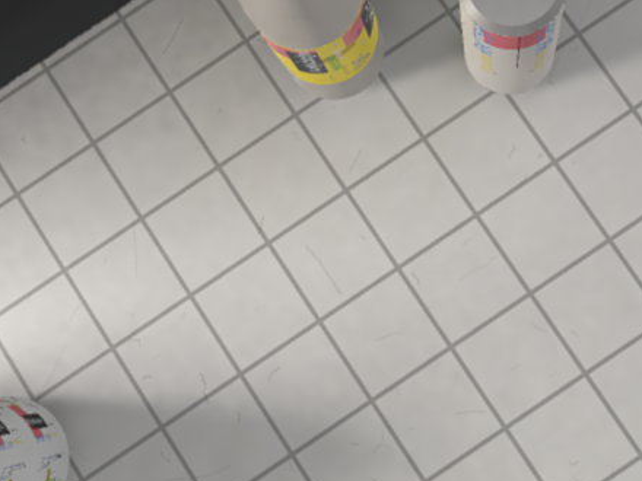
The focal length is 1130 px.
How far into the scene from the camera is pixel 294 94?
26.86 inches

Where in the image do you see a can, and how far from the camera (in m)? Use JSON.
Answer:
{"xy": [511, 9], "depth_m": 0.532}

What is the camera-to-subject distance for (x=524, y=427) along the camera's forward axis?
2.110ft

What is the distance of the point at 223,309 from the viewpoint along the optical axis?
67.6cm

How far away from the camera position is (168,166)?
2.263 ft

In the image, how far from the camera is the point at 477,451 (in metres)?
0.646

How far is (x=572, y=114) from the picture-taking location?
656mm

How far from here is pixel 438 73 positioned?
0.670 meters

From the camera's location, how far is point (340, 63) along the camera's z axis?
603 mm
